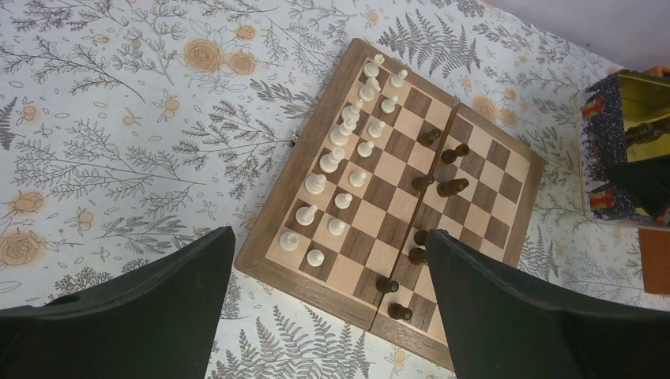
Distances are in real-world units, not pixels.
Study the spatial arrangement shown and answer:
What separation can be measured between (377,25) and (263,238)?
0.31m

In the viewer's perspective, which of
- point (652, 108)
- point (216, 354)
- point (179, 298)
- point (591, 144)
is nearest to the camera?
point (179, 298)

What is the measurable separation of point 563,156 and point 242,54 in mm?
460

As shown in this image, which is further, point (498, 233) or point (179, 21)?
point (498, 233)

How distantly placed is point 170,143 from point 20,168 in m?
0.12

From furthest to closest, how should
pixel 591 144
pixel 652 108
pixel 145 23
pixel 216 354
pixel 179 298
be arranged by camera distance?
pixel 652 108
pixel 591 144
pixel 145 23
pixel 216 354
pixel 179 298

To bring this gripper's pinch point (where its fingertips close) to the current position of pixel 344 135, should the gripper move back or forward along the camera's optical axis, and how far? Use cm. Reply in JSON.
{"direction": "forward", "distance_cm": 18.3}

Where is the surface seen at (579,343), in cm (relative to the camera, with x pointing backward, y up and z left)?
(-5.8, -2.6, -4.2)

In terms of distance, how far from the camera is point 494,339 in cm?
8.7

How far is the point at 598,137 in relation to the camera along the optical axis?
38.3 centimetres

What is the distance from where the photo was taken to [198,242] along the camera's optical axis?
0.400 ft

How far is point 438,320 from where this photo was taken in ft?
1.15

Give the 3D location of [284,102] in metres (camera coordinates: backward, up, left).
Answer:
(-0.377, 0.101, 0.058)

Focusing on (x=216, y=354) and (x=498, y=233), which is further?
(x=498, y=233)

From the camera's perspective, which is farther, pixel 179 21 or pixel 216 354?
pixel 179 21

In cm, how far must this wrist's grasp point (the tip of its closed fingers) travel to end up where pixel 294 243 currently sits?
16.6

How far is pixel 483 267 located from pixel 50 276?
34.1 cm

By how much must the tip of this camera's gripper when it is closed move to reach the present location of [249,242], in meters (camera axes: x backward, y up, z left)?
(-0.162, -0.026, 0.078)

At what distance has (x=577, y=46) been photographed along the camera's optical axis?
0.55 metres

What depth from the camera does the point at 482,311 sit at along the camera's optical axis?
9.5 centimetres

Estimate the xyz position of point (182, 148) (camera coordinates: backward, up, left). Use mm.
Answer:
(-334, 45, 152)

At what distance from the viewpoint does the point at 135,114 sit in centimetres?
32.8

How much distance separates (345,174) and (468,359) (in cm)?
26.1

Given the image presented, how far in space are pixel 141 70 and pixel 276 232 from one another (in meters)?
0.21

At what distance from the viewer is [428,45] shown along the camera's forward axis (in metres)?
0.46

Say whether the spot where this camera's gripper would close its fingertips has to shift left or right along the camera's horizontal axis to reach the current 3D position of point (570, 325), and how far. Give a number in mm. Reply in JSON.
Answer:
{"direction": "right", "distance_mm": 44}

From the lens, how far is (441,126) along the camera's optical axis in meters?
0.40
